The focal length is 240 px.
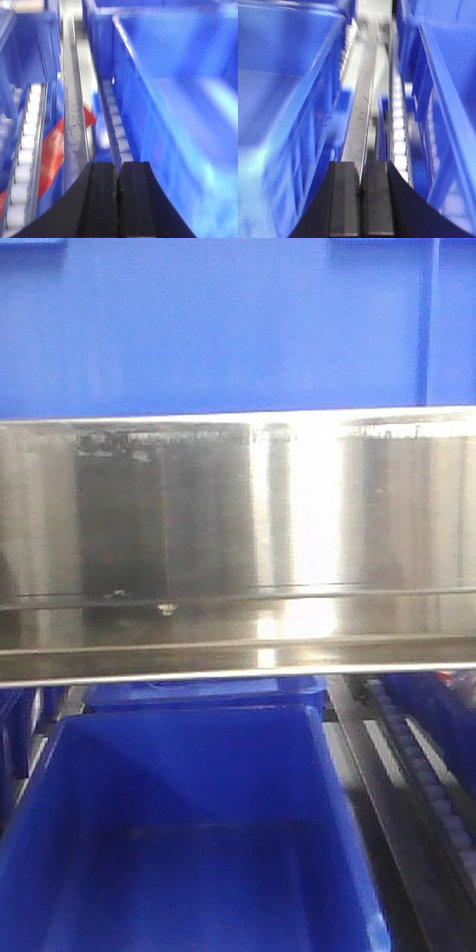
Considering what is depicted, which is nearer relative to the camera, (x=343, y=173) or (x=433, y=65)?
(x=343, y=173)

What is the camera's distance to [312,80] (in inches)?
11.75

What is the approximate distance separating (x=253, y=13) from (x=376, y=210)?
55.9cm

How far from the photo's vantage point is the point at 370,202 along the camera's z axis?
0.091 metres

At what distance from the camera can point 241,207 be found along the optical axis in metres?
0.190

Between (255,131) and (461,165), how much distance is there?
14.50 inches

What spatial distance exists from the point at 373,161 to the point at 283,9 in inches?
19.86

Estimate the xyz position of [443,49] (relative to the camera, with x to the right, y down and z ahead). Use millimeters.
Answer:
(178, -143, 499)

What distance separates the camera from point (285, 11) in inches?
20.43

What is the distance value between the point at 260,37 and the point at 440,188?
1.616ft

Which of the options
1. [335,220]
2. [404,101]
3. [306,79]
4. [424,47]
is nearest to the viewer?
[335,220]

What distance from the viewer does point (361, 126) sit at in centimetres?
51.5

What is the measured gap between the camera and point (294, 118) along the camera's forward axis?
0.731 ft

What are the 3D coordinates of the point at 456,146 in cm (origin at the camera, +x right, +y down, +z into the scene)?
(8.6, 2.4, 21.4)

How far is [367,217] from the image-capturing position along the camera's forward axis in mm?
85

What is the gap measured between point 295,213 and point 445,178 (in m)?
0.169

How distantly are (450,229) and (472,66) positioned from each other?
512 mm

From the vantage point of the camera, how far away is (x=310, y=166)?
348mm

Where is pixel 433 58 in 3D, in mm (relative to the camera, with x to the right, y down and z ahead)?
(115, -91, 365)

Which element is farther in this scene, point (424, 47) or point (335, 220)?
point (424, 47)

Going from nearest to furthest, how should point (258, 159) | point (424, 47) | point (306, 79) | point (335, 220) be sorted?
point (335, 220), point (258, 159), point (306, 79), point (424, 47)

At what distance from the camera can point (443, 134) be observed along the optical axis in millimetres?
268

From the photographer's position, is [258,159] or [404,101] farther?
[404,101]
